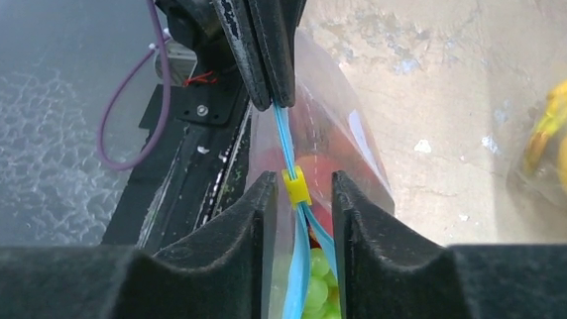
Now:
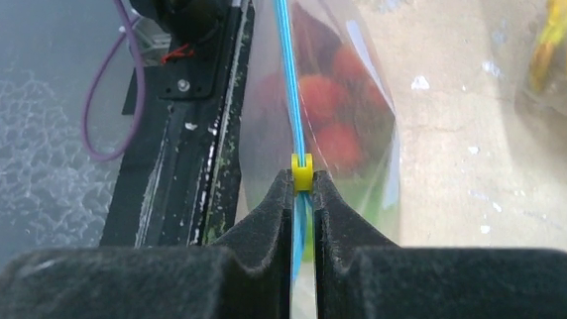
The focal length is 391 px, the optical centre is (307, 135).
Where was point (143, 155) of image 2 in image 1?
[153, 170]
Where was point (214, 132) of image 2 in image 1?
[224, 159]
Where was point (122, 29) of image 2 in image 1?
[152, 46]
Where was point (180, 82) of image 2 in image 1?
[200, 107]
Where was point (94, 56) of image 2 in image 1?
[120, 67]
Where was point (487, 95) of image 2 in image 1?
[482, 168]
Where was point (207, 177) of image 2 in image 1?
[211, 202]
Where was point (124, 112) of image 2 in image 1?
[141, 125]
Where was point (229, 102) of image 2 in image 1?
[242, 132]
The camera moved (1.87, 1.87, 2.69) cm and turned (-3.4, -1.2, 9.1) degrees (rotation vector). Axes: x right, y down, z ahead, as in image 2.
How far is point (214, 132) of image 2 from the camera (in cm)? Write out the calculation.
Same point in image 1: (224, 159)
Lens distortion: small
With the camera's turn undone = (224, 159) rotated by (3.4, 1.2, -9.1) degrees = (236, 148)
Disparity in x = 236 - 214 = 22 px
Pixels from centre = 236 - 307 = -71 px
Depth = (focal length · move right - pixels from centre · move ahead) / disparity = (391 · 1.87 - (-71) · 2.69) / 22 = (731.17 - (-190.99)) / 22 = 922.16 / 22 = 41.9 cm
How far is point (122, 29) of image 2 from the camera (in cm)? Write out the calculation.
Same point in image 1: (152, 46)
Lens distortion: small
With the camera's turn undone = (152, 46) rotated by (3.4, 1.2, -9.1) degrees = (145, 48)
Disparity in x = 145 - 122 = 23 px
Pixels from centre = 145 - 307 = -162 px
Depth = (focal length · move right - pixels from centre · move ahead) / disparity = (391 · 1.87 - (-162) · 2.69) / 23 = (731.17 - (-435.78)) / 23 = 1166.95 / 23 = 50.7 cm
